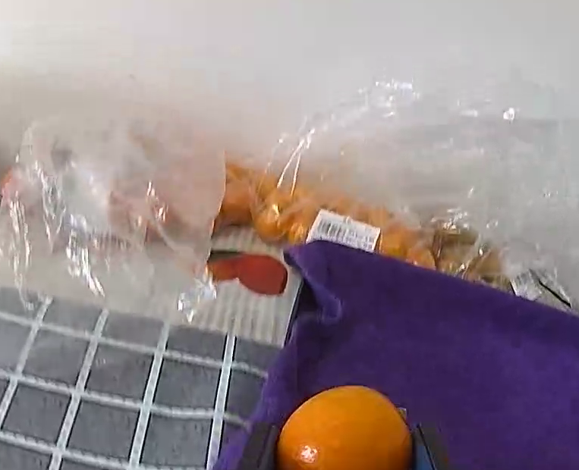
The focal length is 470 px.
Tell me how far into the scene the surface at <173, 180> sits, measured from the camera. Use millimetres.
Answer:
360 mm
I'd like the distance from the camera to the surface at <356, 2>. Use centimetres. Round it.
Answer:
41 cm
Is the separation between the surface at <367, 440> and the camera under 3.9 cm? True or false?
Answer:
false
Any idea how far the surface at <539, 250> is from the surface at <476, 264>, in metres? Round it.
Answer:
0.08 m
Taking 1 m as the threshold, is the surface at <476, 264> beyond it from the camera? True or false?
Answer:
false
